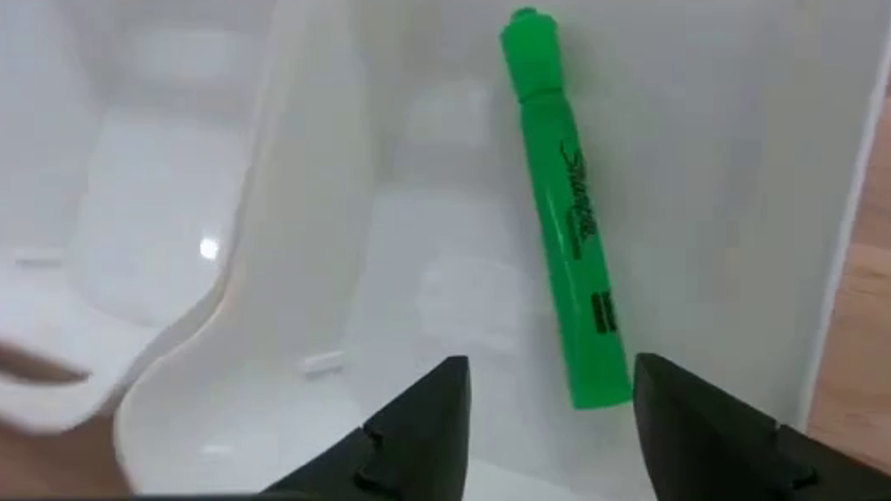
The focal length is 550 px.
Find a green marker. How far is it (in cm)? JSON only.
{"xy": [562, 213], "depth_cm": 16.6}
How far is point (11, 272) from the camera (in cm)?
20.7
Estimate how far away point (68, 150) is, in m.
0.222
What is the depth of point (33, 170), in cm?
21.1
